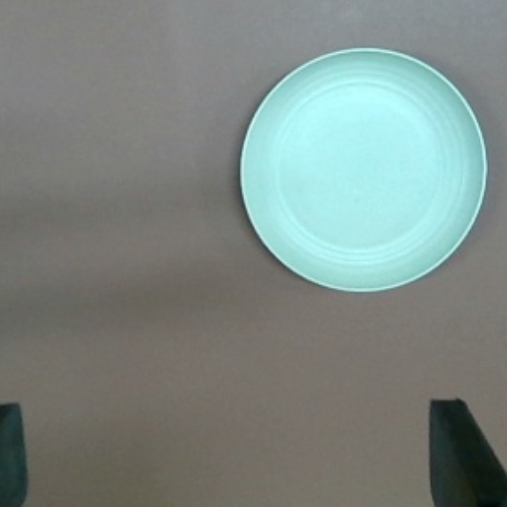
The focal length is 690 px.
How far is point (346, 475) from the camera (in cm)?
68.4
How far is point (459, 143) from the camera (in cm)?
63.0
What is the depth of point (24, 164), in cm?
65.3
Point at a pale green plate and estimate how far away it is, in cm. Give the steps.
Pixel: (365, 150)
Edge pixels: (276, 257), (448, 84)
Span in pixels = sqrt((448 - 276)^2 + (257 - 84)^2) = 244 px
Physical span: about 22.2 cm
Distance from the camera = focal length * physical span / span in pixels = 690 * 22.2 / 244 = 62.8 cm
